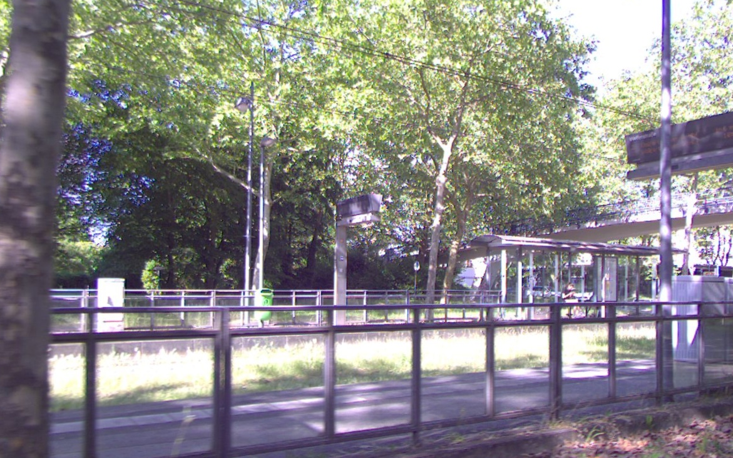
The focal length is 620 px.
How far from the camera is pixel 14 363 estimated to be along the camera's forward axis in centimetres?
1000

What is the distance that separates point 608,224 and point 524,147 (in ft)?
36.0

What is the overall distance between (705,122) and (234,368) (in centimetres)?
721

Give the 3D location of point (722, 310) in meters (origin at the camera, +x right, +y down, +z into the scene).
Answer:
(3.74, 0.83, 6.51)

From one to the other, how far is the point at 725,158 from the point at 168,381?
304 inches

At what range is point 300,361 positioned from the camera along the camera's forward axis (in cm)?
969

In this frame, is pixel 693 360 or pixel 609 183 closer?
pixel 693 360

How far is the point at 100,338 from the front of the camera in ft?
10.7

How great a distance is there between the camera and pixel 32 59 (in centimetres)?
259

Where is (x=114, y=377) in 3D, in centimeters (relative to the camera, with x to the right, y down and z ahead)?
(-336, 191, 805)

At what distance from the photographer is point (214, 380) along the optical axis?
8.17 metres

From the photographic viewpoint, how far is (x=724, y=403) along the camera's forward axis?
6067mm

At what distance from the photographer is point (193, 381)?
8228 mm

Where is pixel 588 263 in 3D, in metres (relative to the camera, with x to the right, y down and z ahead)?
(8.38, 1.28, 23.41)

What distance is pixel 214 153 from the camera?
3155 cm

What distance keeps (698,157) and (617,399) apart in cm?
384

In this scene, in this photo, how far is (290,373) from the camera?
9.12m

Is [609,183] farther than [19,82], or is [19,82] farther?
[609,183]

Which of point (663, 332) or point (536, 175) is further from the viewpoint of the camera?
point (536, 175)

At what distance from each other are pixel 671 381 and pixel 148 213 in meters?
32.3

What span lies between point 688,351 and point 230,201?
31800 mm

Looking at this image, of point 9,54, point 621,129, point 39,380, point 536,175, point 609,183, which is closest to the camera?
point 9,54

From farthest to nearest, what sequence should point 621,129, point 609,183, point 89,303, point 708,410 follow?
point 609,183 → point 621,129 → point 708,410 → point 89,303
